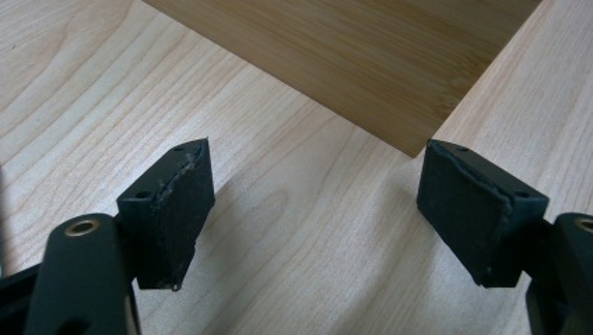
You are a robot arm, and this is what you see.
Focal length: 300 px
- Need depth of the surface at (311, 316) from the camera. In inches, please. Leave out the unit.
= 3
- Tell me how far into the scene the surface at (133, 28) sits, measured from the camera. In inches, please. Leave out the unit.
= 5
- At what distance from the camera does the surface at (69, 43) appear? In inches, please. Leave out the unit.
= 5
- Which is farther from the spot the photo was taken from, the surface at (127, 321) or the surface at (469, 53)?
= surface at (469, 53)
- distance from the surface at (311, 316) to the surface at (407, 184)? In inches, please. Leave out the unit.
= 2
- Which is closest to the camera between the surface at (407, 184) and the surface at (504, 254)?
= surface at (504, 254)
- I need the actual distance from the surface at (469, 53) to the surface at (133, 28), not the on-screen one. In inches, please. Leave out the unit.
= 5
